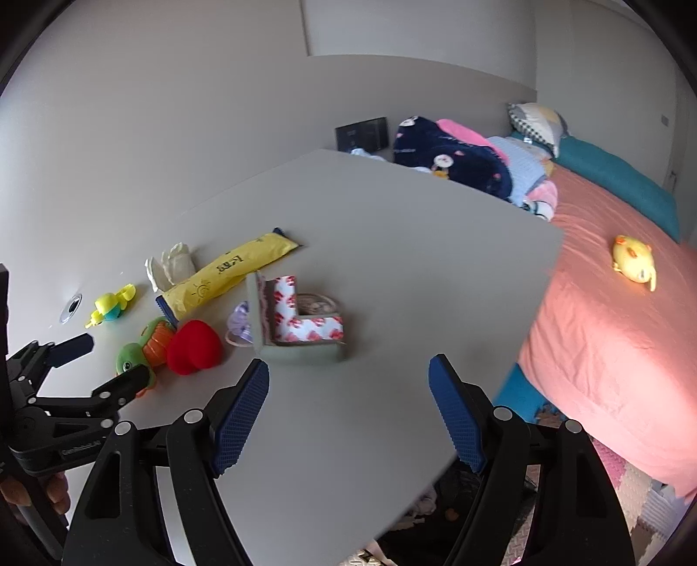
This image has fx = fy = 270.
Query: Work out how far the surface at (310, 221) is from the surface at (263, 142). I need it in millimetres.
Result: around 265 millimetres
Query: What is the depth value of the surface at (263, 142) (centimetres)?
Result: around 43.2 centimetres
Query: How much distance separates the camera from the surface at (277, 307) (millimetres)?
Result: around 182 millimetres
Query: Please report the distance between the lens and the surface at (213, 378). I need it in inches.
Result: around 6.9 inches
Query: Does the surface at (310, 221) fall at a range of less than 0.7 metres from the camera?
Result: yes
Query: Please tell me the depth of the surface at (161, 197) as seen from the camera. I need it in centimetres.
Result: around 35.0 centimetres
